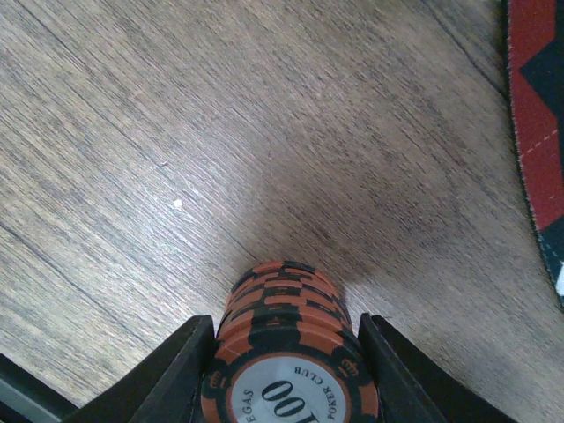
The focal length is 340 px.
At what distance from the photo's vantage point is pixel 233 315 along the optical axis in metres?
0.09

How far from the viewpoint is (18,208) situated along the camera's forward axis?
0.11 m

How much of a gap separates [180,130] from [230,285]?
0.05 metres

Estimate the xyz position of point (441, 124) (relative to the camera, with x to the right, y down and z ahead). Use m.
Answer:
(0.047, -0.025, 0.100)

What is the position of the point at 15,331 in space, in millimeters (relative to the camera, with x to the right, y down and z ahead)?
(-97, 44, 124)

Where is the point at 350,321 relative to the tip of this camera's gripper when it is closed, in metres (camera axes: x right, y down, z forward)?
(0.021, 0.000, 0.014)

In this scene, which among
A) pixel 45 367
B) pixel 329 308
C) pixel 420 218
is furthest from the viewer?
pixel 45 367

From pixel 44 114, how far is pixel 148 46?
0.04 m

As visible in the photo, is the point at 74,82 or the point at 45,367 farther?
the point at 45,367

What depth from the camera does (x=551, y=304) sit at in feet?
0.36

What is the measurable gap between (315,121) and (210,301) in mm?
69

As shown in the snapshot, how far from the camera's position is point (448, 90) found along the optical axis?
97 millimetres

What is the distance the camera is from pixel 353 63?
0.318ft

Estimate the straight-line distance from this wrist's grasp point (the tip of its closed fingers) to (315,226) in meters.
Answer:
0.03

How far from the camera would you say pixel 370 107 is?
0.326ft

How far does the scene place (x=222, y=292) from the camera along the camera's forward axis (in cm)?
11.6

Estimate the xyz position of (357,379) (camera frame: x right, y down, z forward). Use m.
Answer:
(0.017, 0.036, 0.074)

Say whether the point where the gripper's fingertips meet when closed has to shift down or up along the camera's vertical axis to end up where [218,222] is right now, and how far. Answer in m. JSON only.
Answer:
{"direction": "up", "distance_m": 0.031}

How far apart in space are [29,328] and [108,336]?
0.03 m

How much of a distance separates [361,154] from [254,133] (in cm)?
3.3

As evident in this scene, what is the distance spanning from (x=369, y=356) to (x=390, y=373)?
15mm

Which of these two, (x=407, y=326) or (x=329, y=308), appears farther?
(x=407, y=326)

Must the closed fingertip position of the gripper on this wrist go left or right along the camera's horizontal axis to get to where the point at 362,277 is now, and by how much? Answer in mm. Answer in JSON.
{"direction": "right", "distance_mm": 25}

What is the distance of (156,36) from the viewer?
9.8cm

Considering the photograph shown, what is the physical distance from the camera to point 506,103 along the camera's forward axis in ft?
0.32

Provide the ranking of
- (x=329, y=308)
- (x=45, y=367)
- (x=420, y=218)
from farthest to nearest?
1. (x=45, y=367)
2. (x=420, y=218)
3. (x=329, y=308)
